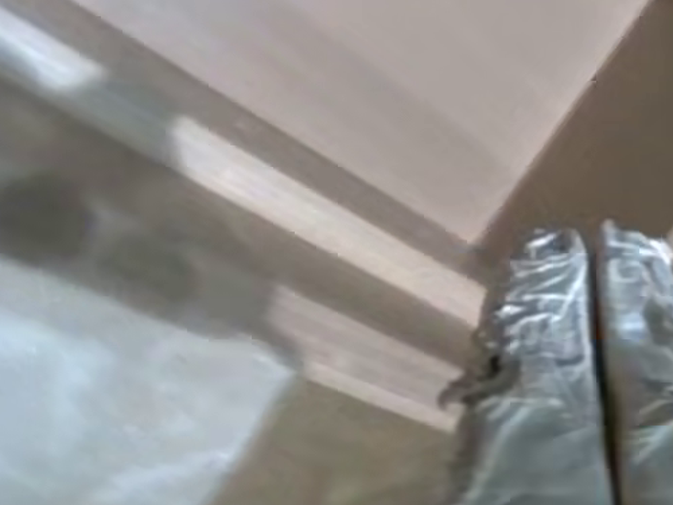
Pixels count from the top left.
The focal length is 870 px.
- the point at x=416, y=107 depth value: 45 cm
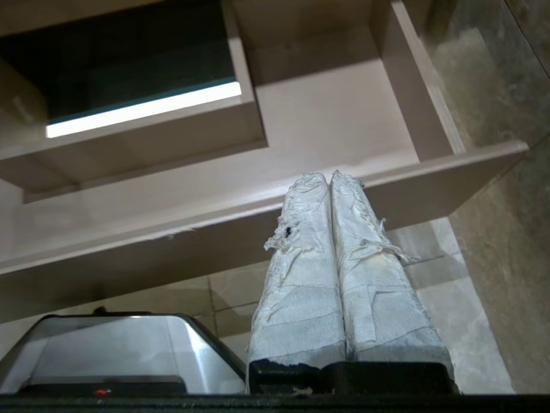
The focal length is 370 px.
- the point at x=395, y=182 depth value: 38 cm
